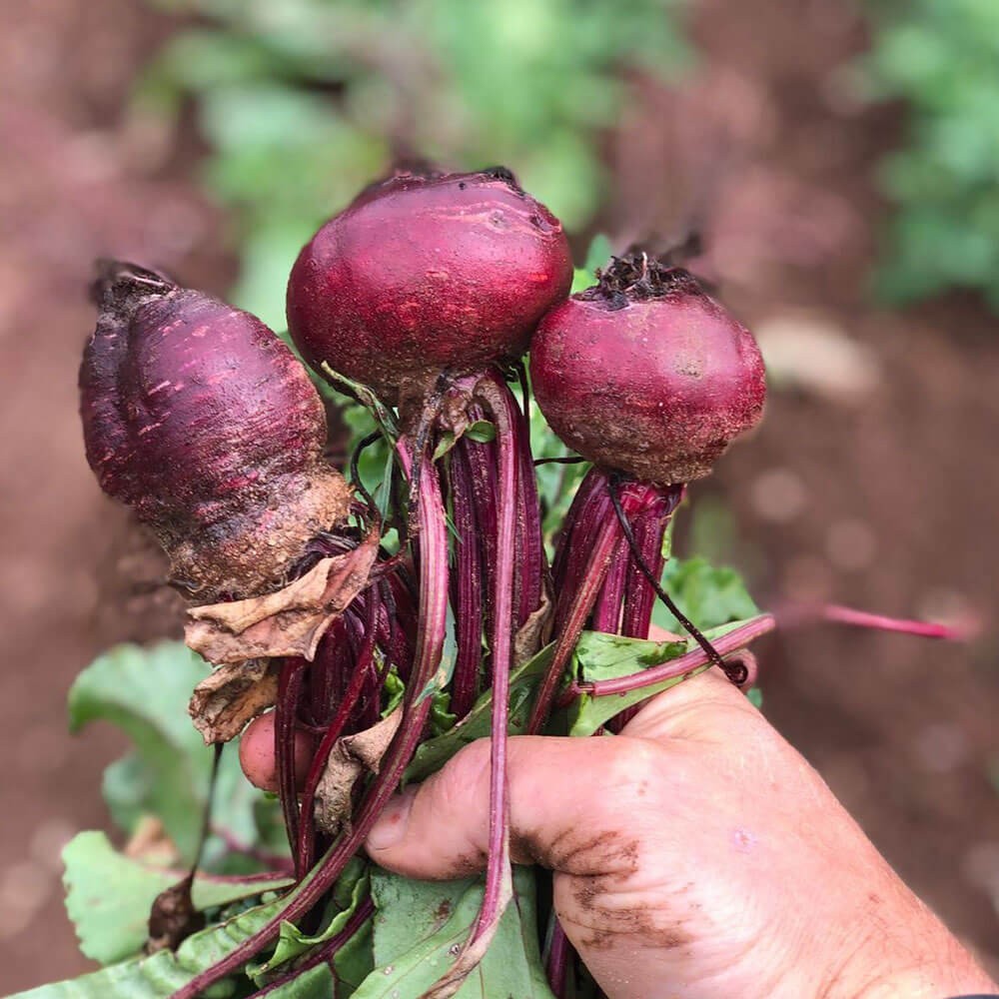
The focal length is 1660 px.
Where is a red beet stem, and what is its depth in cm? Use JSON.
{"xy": [335, 734], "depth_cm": 37.1}
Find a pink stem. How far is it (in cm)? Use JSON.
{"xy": [500, 652], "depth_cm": 36.7}
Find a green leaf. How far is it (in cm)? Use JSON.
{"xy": [129, 896], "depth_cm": 47.3}
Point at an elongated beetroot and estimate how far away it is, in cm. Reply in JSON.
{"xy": [206, 434], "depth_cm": 35.6}
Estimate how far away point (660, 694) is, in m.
0.39
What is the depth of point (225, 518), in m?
0.36
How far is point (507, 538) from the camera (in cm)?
37.5
